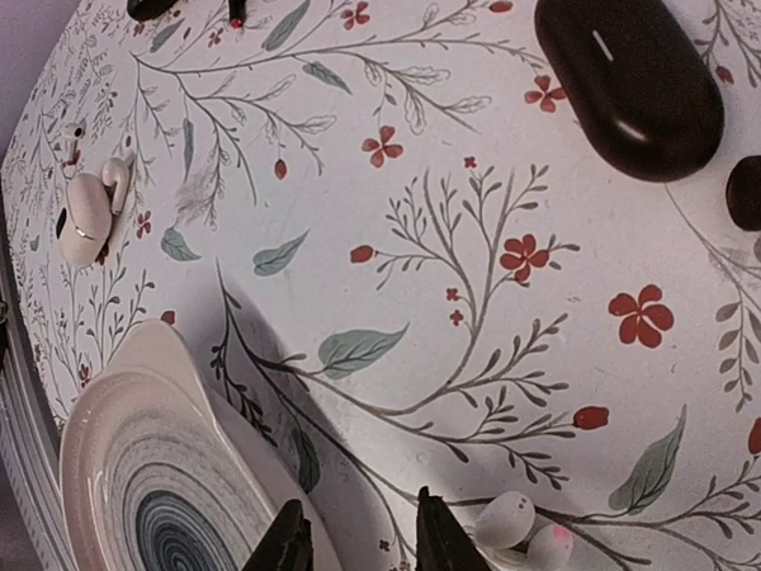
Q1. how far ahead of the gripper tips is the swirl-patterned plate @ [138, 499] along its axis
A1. 2.0 in

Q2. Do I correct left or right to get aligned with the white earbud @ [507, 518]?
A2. Right

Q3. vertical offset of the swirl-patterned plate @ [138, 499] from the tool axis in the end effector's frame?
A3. Down: 2.9 in

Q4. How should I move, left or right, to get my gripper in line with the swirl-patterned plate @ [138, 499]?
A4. Left

